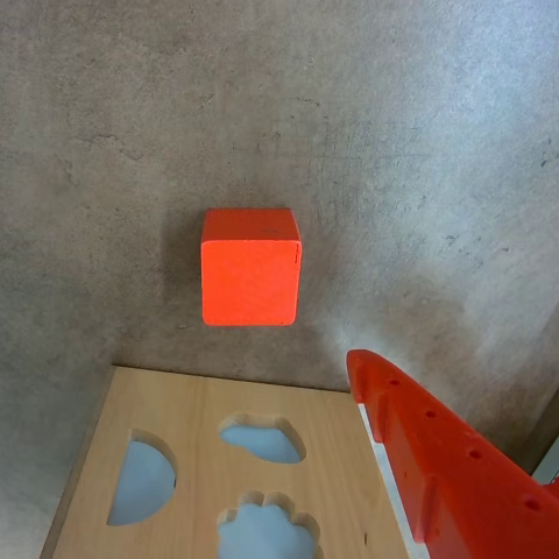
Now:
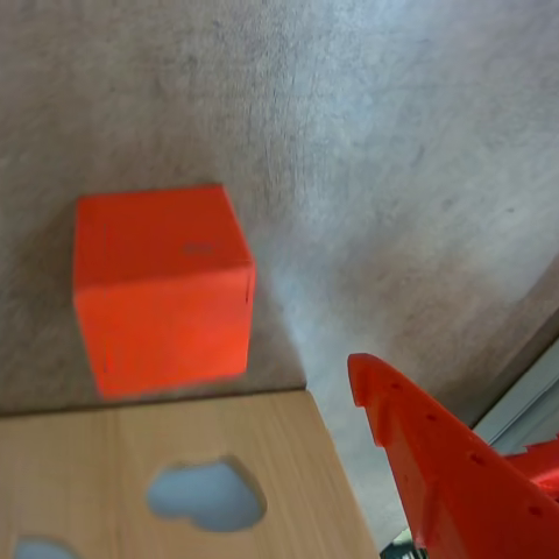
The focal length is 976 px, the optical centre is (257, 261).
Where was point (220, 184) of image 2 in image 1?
[289, 208]
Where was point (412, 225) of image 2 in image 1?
[427, 254]
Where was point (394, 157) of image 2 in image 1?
[406, 200]
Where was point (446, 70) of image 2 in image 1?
[435, 142]
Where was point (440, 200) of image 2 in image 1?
[446, 237]
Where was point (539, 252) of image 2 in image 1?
[537, 290]
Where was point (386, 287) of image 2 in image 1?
[413, 304]
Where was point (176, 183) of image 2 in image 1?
[261, 205]
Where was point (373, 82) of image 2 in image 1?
[385, 147]
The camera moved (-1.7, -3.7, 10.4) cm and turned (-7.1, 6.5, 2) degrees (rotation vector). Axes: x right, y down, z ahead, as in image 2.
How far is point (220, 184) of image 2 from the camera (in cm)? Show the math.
Same point in image 1: (289, 208)
Lens distortion: small
With the camera's turn undone = (289, 208) rotated by (7.1, -6.5, -2) degrees = (174, 86)
Parallax in y = 86 − 184 = -98 px
Pixels from centre = 86 − 261 = -175 px
Depth = (focal length × move down − pixels from centre × move ahead) ÷ parallax = (976 × (-3.7) − (-175) × 10.4) ÷ (-98) = (-3611.2 − (-1820)) ÷ (-98) = -1791.2 ÷ (-98) = 18.3 cm
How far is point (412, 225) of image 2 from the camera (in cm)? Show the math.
Same point in image 1: (427, 254)
Lens distortion: small
With the camera's turn undone = (427, 254) rotated by (7.1, -6.5, -2) degrees = (313, 129)
Parallax in x = 313 − 412 = -99 px
Pixels from centre = 313 − 257 = 56 px
Depth = (focal length × move right − pixels from centre × move ahead) ÷ parallax = (976 × (-1.7) − 56 × 10.4) ÷ (-99) = (-1659.2 − 582.4) ÷ (-99) = -2241.6 ÷ (-99) = 22.6 cm
